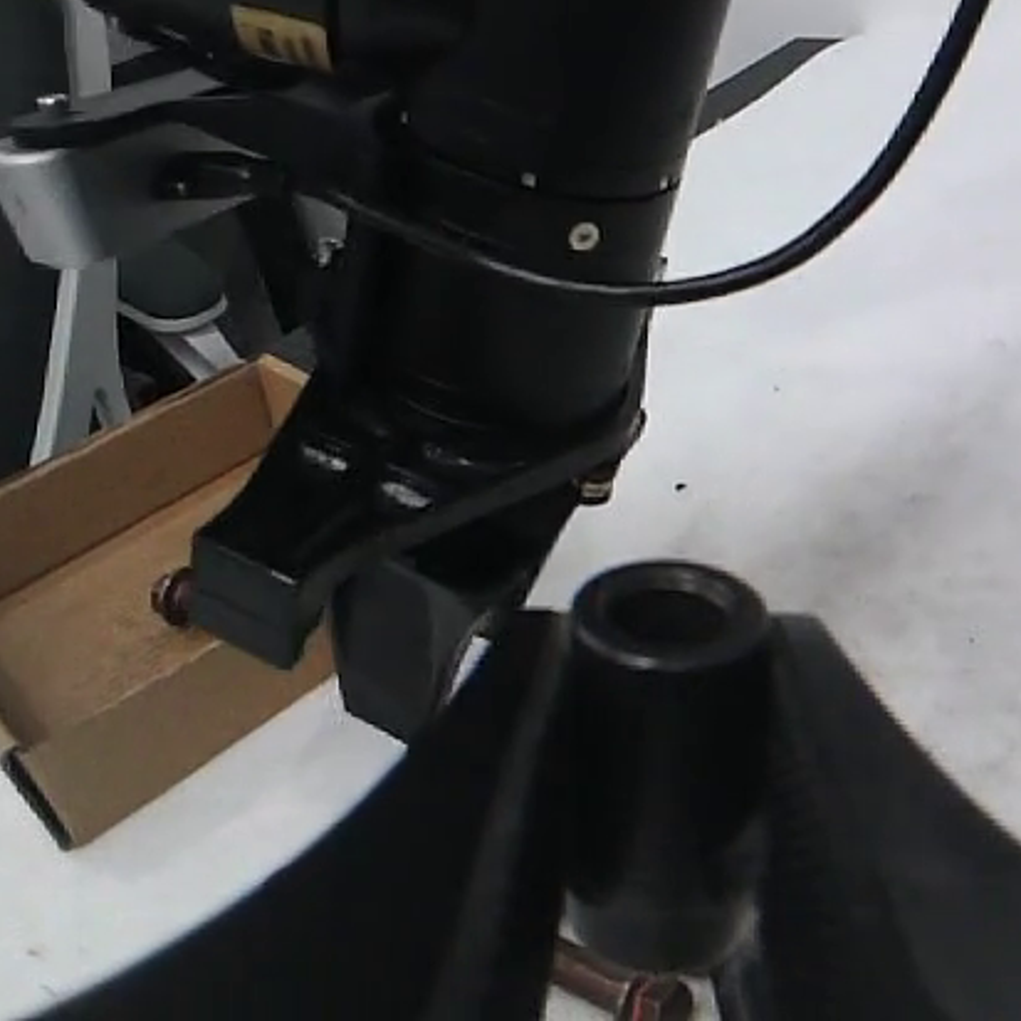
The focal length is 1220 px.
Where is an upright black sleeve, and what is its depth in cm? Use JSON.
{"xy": [671, 760], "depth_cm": 10.3}
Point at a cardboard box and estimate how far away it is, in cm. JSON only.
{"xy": [77, 599], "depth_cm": 45.8}
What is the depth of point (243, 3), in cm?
20.7
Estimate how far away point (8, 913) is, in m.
0.338
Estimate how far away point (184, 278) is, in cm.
101.3
